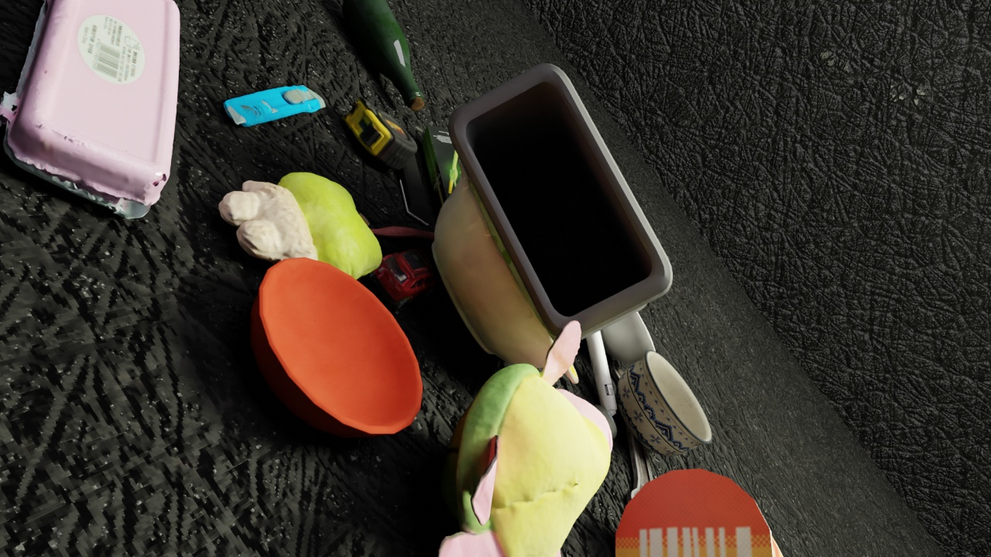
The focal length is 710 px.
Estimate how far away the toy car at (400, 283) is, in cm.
57.1
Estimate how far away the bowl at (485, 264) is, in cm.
61.5
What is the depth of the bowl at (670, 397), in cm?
77.2
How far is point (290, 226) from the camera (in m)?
0.46
